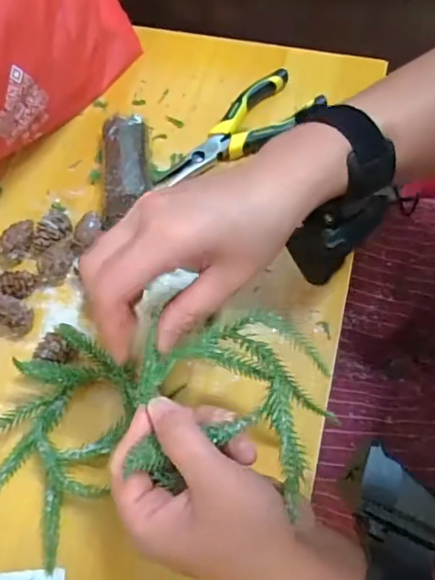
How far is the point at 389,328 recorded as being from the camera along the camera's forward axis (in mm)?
442

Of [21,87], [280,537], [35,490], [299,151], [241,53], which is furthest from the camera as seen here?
[241,53]

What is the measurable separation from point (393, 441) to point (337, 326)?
9.5 cm

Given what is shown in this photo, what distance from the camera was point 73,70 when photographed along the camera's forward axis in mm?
445

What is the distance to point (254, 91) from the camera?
0.463 metres

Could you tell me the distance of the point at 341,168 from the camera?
27.7 cm

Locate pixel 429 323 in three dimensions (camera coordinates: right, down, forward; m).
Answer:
(0.178, 0.028, 0.431)

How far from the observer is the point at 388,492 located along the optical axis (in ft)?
0.859

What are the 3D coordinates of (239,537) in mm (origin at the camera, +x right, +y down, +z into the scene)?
(10, 112, 243)

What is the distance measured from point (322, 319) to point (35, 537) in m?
0.228

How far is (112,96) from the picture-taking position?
0.494 metres

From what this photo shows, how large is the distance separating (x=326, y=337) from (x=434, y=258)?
0.142 m

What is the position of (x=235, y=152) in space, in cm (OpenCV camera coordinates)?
(1.6, -11.6, 44.1)

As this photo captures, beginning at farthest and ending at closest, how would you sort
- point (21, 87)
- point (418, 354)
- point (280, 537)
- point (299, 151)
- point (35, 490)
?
1. point (418, 354)
2. point (21, 87)
3. point (35, 490)
4. point (299, 151)
5. point (280, 537)

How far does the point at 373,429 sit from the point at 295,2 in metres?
0.712

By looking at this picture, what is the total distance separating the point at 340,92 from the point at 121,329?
15.20 inches

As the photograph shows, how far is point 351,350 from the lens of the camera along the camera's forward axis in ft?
1.472

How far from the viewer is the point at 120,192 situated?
16.10 inches

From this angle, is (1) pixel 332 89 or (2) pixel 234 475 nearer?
(2) pixel 234 475

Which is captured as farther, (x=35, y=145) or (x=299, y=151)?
(x=35, y=145)

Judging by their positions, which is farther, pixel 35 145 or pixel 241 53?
pixel 241 53

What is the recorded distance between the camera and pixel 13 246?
16.01 inches

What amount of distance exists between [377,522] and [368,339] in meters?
0.205
